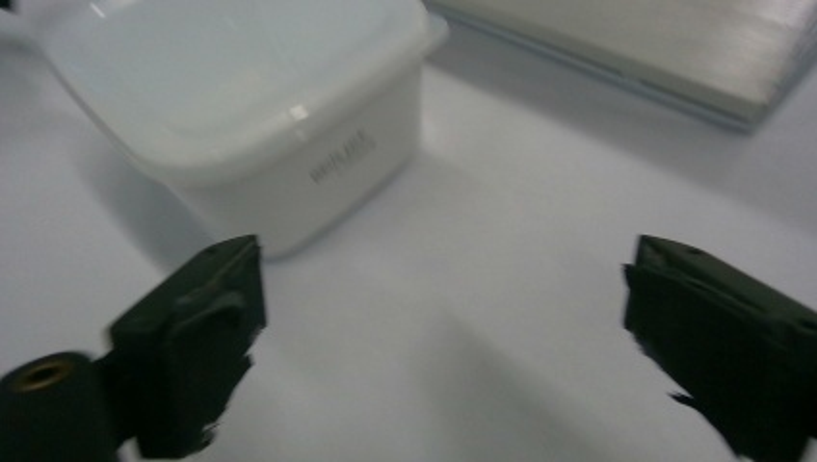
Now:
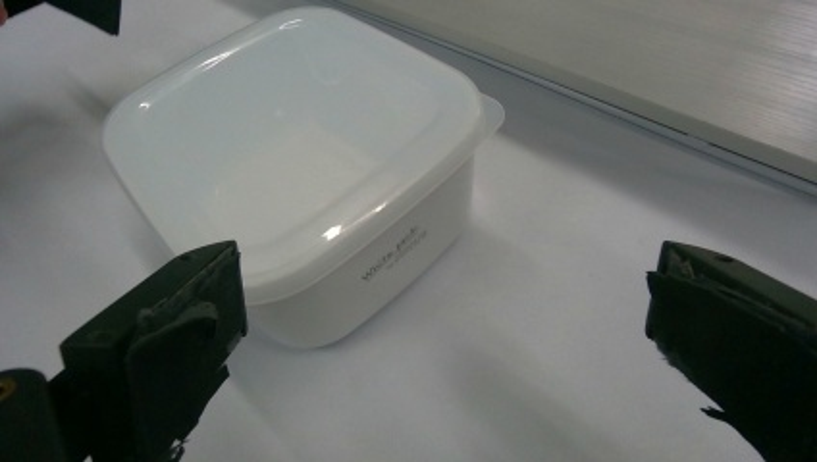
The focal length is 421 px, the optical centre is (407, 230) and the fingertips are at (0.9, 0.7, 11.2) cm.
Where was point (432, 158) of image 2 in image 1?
[376, 59]
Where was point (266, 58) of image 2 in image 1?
out of view
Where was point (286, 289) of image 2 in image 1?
[228, 171]
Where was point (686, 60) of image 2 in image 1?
[624, 8]
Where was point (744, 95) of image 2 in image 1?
[673, 36]
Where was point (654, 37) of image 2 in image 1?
out of view
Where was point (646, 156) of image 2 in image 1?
[584, 94]
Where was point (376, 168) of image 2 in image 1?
[322, 69]
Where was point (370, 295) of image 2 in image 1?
[322, 200]
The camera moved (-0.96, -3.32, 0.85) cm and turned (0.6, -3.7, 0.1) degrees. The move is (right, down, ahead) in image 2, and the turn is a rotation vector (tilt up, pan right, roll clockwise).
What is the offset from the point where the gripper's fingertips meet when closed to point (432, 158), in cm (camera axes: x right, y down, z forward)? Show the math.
In image 1: (376, 59)
Lens distortion: small
With the camera's turn undone = (376, 59) rotated by (-0.6, 3.7, -0.1) degrees = (403, 65)
Disparity in y = 65 − 158 = -93 px
Pixels from centre = 65 − 230 = -165 px
Depth = (focal length × move down − pixels from centre × move ahead) ÷ disparity = (421 × (-3.32) − (-165) × 0.85) ÷ (-93) = (-1397.72 − (-140.25)) ÷ (-93) = -1257.47 ÷ (-93) = 13.5 cm
Right of the camera = (x − centre x) × depth ÷ focal length = (432 − 407) × 13.5 ÷ 421 = 0.8 cm
Down from the camera = (y − centre y) × depth ÷ focal length = (158 − 230) × 13.5 ÷ 421 = -2.3 cm
From the fingertips = (right, down, depth) − fingertips = (0.8, -2.3, 13.5) − (0.9, 0.7, 11.2) = (-0.1, -3.0, 2.3) cm
Is that point where the fingertips would close? no
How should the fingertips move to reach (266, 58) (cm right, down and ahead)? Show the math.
In image 1: out of view, so can't triangulate
Depth by eye ≈ 16.9 cm
Right of the camera = (x − centre x) × depth ÷ focal length = (266 − 407) × 16.9 ÷ 421 = -5.7 cm
Down from the camera = (y − centre y) × depth ÷ focal length = (58 − 230) × 16.9 ÷ 421 = -6.9 cm
From the fingertips = (right, down, depth) − fingertips = (-5.7, -6.9, 16.9) − (0.9, 0.7, 11.2) = (-6.6, -7.6, 5.7) cm
Is that point where the fingertips would close? no
